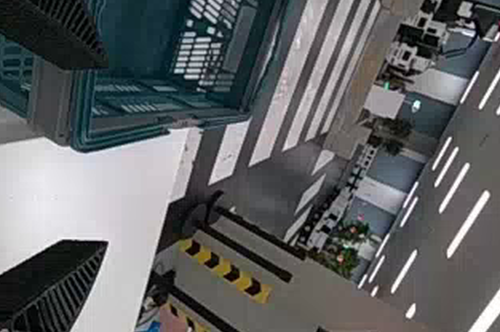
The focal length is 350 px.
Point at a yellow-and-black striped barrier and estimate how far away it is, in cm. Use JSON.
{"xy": [221, 267], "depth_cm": 266.5}
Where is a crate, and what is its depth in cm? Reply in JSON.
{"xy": [190, 16], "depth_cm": 49.2}
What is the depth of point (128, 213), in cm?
62.0
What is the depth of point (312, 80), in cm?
401.6
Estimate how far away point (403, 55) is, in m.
8.008
